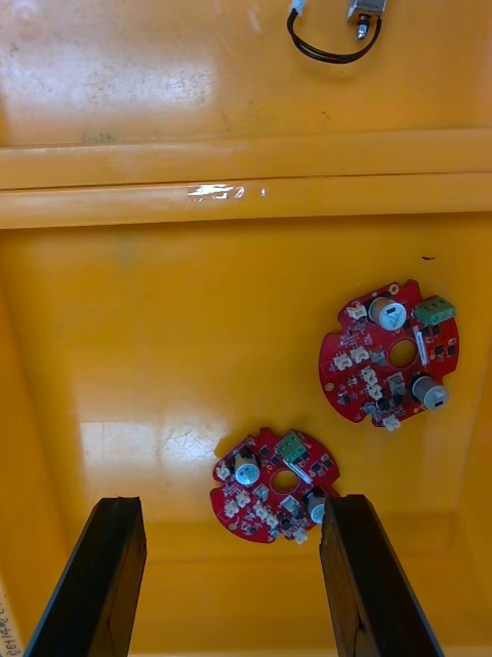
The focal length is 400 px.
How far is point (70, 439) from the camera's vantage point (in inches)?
11.07

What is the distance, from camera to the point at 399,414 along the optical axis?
0.258 metres

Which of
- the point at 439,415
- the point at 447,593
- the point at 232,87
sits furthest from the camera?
the point at 447,593

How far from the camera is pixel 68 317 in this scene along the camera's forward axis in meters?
0.249

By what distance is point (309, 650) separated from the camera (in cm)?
27.5

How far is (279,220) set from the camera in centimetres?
22.7

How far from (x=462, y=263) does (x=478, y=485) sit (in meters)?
0.158

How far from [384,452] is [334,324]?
4.15 inches

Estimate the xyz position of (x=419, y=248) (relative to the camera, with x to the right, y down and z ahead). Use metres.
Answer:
(0.106, -0.040, 0.232)

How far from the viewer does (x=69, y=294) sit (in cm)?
24.3

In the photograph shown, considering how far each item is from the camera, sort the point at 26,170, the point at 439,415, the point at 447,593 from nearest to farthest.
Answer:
the point at 26,170, the point at 439,415, the point at 447,593

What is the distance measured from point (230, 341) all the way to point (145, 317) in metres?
0.054

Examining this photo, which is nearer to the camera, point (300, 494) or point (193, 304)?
point (193, 304)

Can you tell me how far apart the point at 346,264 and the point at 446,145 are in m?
0.091

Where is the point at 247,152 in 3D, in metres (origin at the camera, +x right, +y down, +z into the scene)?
(0.004, -0.064, 0.155)

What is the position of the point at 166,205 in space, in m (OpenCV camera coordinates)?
(-0.028, -0.045, 0.162)

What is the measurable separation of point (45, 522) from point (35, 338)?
14.0 cm

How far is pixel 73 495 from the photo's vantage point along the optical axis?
0.299 meters

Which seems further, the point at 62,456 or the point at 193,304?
the point at 62,456

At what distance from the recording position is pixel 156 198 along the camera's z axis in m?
0.161

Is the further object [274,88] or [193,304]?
[193,304]

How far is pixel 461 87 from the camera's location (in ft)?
0.666

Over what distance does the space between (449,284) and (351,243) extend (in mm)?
66
